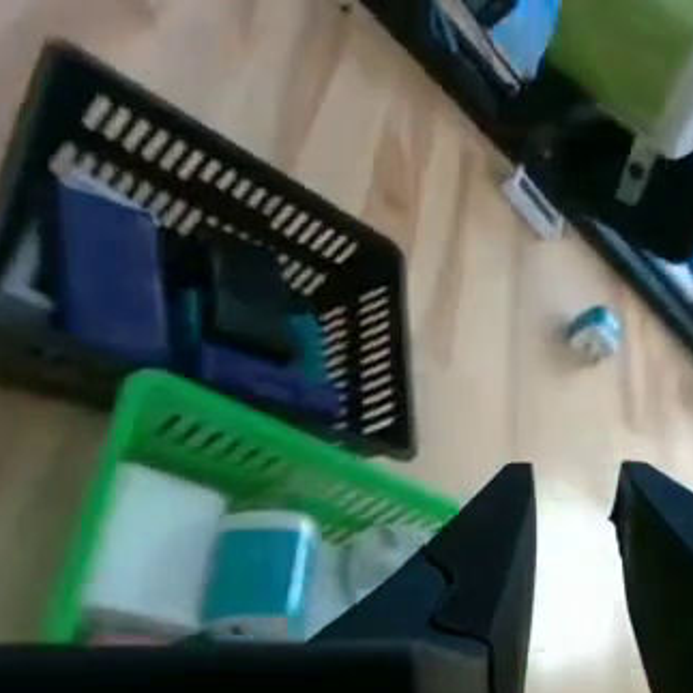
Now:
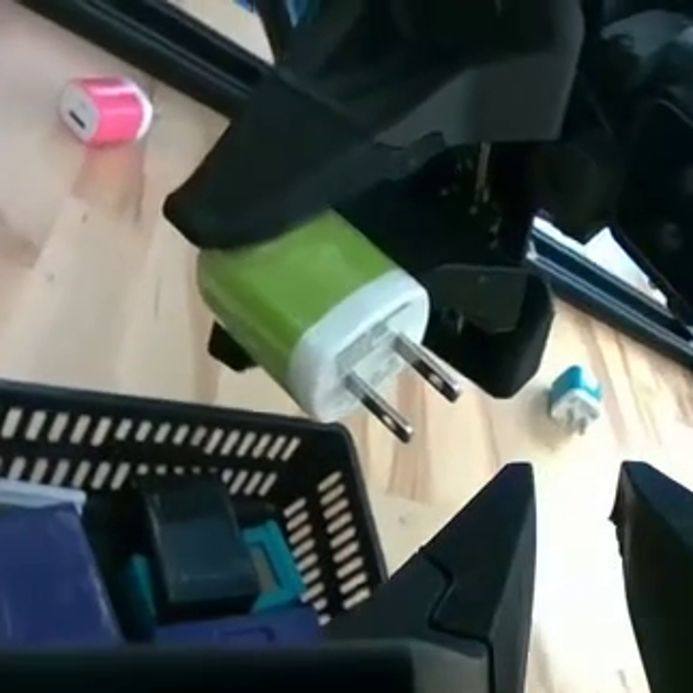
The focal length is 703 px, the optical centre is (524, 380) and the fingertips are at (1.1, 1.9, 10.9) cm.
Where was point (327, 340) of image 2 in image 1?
out of view
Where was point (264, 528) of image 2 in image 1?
[303, 318]
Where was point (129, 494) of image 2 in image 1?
[194, 243]
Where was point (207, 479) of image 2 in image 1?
[264, 255]
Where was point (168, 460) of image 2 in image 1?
[237, 221]
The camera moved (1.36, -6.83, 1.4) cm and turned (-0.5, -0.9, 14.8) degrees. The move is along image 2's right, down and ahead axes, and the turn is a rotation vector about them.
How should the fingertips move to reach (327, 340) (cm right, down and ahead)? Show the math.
In image 1: out of view, so can't triangulate
Estimated depth ≈ 12.1 cm
Right of the camera = (x − centre x) × depth / focal length = (327 − 524) × 12.1 / 703 = -3.4 cm
Down from the camera = (y − centre y) × depth / focal length = (340 − 380) × 12.1 / 703 = -0.7 cm
Offset = (right, down, depth) − fingertips = (-3.4, -0.7, 12.1) − (1.1, 1.9, 10.9) = (-4.5, -2.6, 1.2) cm
Would closing now pinch that exact spot? no
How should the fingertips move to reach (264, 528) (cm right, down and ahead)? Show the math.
In image 1: (303, 318)
Lens distortion: small
Without the rotation = (303, 318) rotated by (0.5, 0.9, -14.8) degrees = (306, 369)
Parallax in y = 369 − 528 = -159 px
Pixels from centre = 369 − 380 = -11 px
Depth = (focal length × move down − pixels from centre × move ahead) / parallax = (703 × (-6.83) − (-11) × 1.4) / (-159) = (-4801.49 − (-15.4)) / (-159) = -4786.09 / (-159) = 30.1 cm
Right of the camera = (x − centre x) × depth / focal length = (264 − 524) × 30.1 / 703 = -11.1 cm
Down from the camera = (y − centre y) × depth / focal length = (528 − 380) × 30.1 / 703 = 6.3 cm
Offset = (right, down, depth) − fingertips = (-11.1, 6.3, 30.1) − (1.1, 1.9, 10.9) = (-12.2, 4.4, 19.2) cm
Would closing now pinch that exact spot? no
